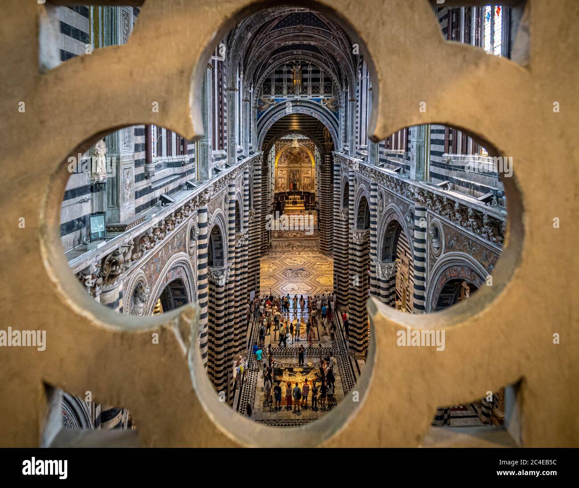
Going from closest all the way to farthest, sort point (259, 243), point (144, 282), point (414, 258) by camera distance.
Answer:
point (144, 282), point (414, 258), point (259, 243)

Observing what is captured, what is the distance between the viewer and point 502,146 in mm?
1456

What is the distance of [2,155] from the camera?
58.0 inches

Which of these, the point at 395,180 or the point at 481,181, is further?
the point at 395,180

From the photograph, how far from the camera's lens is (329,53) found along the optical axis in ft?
84.5

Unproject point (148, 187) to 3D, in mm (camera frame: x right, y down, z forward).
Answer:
(-2136, -863, 7812)

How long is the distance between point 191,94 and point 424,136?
34.7 feet

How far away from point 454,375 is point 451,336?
11 centimetres

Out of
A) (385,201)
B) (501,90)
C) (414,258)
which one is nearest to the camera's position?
(501,90)

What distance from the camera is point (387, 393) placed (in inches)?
57.9

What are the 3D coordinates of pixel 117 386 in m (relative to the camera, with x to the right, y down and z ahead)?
(-0.50, 0.41, 1.48)

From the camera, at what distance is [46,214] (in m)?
1.49

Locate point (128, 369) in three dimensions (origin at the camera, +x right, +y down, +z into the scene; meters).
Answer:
(-0.46, 0.36, 1.48)

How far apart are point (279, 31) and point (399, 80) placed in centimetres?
2328

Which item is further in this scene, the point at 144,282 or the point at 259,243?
the point at 259,243

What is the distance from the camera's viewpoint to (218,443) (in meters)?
1.47

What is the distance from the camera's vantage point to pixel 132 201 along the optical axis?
6652 mm

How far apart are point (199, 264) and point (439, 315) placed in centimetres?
1065

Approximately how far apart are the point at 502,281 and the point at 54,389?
4.53ft

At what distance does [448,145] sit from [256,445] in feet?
31.9

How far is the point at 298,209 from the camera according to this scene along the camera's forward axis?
4947 cm

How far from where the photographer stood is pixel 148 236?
7066 millimetres

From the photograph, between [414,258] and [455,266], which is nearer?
[455,266]
